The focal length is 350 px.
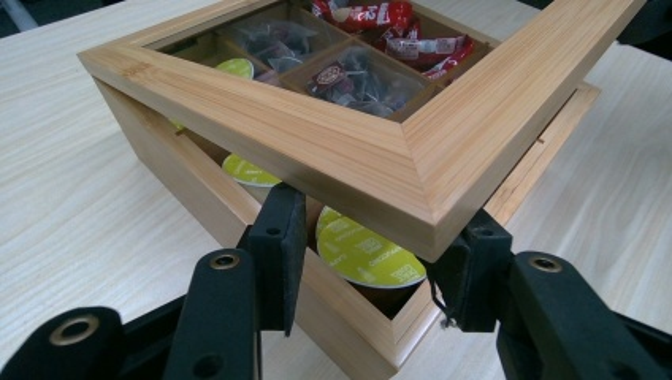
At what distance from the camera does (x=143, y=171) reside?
25.3 cm

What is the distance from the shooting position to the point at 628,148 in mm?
301

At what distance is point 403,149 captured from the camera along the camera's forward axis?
81mm

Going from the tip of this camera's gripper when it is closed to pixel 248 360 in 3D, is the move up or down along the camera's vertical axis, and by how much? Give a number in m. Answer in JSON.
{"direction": "down", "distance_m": 0.016}

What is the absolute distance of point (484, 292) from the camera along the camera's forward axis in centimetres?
7.5

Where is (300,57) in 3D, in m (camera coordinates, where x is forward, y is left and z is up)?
(0.231, 0.024, 0.089)

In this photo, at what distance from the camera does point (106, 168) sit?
0.828ft

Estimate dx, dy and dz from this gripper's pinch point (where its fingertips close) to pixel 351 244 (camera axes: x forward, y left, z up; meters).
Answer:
(0.041, 0.003, -0.017)

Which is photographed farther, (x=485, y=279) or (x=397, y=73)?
(x=397, y=73)

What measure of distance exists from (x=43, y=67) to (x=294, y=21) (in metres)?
0.246

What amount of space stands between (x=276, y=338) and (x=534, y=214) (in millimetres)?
200

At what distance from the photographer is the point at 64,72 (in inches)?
12.44

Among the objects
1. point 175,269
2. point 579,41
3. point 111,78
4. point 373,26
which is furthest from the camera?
point 373,26

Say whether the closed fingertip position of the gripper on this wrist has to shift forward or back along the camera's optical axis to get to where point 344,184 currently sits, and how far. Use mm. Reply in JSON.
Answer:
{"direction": "back", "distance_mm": 36}

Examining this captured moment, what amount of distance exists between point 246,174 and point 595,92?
22.5cm

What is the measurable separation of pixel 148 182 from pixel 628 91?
0.460 m

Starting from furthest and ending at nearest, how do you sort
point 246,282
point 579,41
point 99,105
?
1. point 99,105
2. point 579,41
3. point 246,282

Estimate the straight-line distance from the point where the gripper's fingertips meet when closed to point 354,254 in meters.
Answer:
0.041

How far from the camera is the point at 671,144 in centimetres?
30.6

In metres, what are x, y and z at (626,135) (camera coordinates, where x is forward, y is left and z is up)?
(0.311, -0.265, 0.050)

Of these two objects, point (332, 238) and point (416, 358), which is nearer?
point (332, 238)

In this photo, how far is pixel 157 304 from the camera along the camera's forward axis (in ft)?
0.647

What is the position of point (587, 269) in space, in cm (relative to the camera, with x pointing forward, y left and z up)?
(22.7, -16.7, -5.3)

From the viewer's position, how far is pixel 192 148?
171 millimetres

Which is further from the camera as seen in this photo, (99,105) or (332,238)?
(99,105)

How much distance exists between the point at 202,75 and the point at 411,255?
122 millimetres

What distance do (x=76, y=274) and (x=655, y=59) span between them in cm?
59.0
